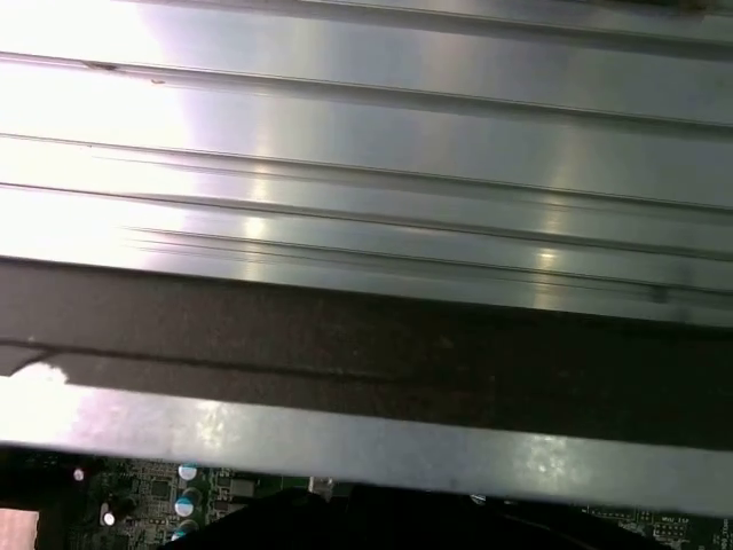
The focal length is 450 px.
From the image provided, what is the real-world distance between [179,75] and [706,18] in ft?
0.836

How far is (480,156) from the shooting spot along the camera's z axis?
21.9cm

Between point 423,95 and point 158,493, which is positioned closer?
point 158,493

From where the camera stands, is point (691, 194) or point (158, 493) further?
point (691, 194)

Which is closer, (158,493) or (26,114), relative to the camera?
(158,493)

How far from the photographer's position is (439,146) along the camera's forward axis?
0.221m

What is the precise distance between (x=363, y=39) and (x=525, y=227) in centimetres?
12.0

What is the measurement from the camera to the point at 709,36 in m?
0.214

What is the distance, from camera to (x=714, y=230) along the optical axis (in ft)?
0.693

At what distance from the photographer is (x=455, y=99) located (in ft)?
0.722

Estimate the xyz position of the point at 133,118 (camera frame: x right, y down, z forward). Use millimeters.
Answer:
(-117, -82, 225)

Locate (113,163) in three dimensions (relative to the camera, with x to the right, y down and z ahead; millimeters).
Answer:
(-128, -60, 227)

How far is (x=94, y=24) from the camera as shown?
0.214 m

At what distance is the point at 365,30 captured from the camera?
21.7 centimetres

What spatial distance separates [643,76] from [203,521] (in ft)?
0.941

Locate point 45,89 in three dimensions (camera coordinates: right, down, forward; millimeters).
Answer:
(-158, -94, 221)

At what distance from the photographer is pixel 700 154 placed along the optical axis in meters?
0.213

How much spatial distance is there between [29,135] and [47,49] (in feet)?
0.138

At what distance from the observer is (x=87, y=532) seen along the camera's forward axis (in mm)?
192

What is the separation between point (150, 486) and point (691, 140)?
0.963 ft

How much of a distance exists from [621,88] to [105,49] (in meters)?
0.250
